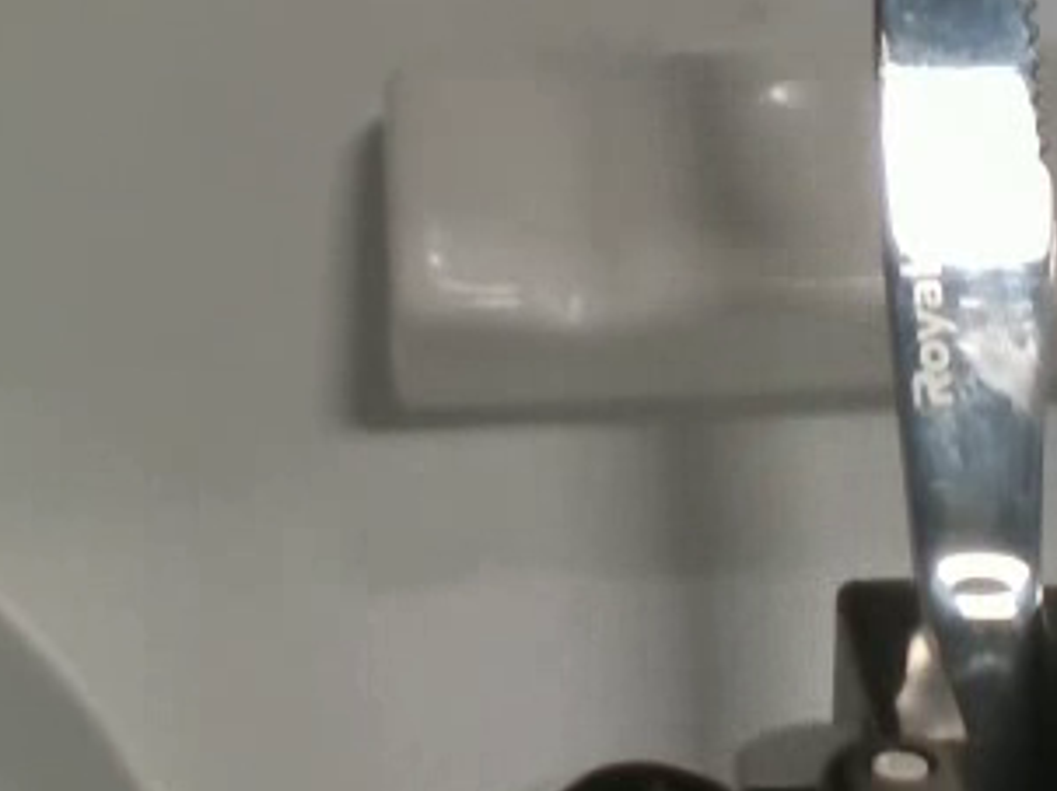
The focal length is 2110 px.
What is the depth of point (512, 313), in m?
0.245
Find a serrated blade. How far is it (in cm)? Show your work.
Position in the image: (960, 124)
Edge pixels: (886, 204), (1050, 195)
Size in pixels = √((1050 − 886)² + (204 − 195)²) = 164 px
Real size ≈ 1.4 cm
Distance from the camera = focal length × real size ÷ size in pixels = 2110 × 1.4 ÷ 164 = 18.0 cm
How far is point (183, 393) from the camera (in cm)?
25.9
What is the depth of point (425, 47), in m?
0.283
